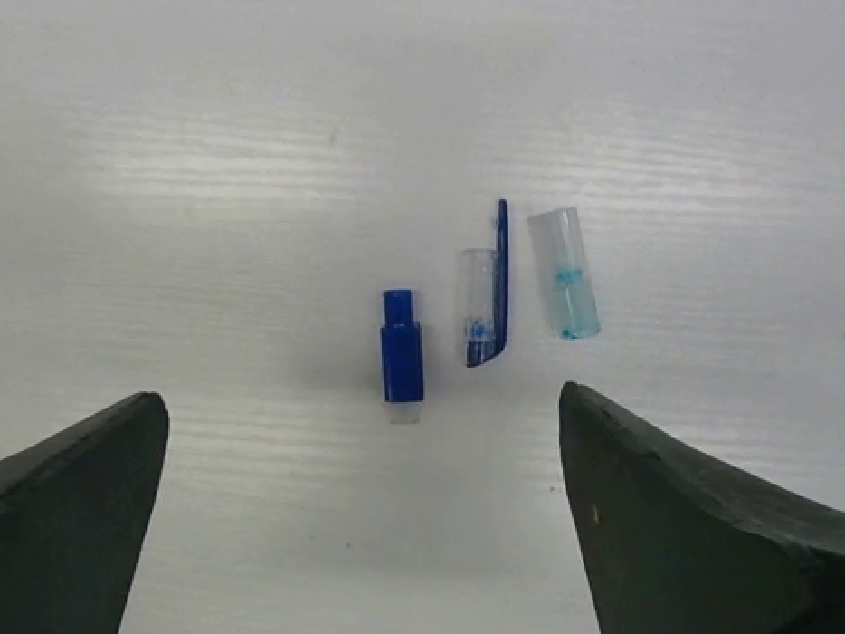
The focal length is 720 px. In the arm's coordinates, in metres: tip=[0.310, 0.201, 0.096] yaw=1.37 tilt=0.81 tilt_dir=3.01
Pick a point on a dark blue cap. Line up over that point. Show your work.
Dark blue cap: pixel (400, 350)
Going straight down, the gripper lands at: (383, 365)
Gap right in the picture ≈ 0.005 m
Gap up in the picture ≈ 0.004 m
Picture right, in the arm's axes = (cos(yaw), sin(yaw)) = (cos(1.37), sin(1.37)) = (0.199, 0.980)
Picture up, in the arm's axes = (-sin(yaw), cos(yaw)) = (-0.980, 0.199)
Move = gap right · picture right + gap up · picture up = 0.005 · (0.199, 0.980) + 0.004 · (-0.980, 0.199) = (-0.003, 0.006) m
New position = tip + move = (0.310, 0.201) + (-0.003, 0.006) = (0.307, 0.207) m
Distance to move = √((-0.003)² + 0.006²) = 0.007 m
Lined up already (within 0.02 m)? 0.007 < 0.02, so yes
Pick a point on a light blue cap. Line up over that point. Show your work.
Light blue cap: pixel (567, 296)
Going straight down, the gripper lands at: (383, 365)
Gap right in the picture ≈ 0.054 m
Gap up in the picture ≈ 0.020 m
Picture right, in the arm's axes = (cos(yaw), sin(yaw)) = (cos(1.37), sin(1.37)) = (0.199, 0.980)
Picture up, in the arm's axes = (-sin(yaw), cos(yaw)) = (-0.980, 0.199)
Move = gap right · picture right + gap up · picture up = 0.054 · (0.199, 0.980) + 0.020 · (-0.980, 0.199) = (-0.009, 0.057) m
New position = tip + move = (0.310, 0.201) + (-0.009, 0.057) = (0.301, 0.258) m
Distance to move = √((-0.009)² + 0.057²) = 0.058 m
Lined up already (within 0.02 m)? 0.058 ≥ 0.02, so no
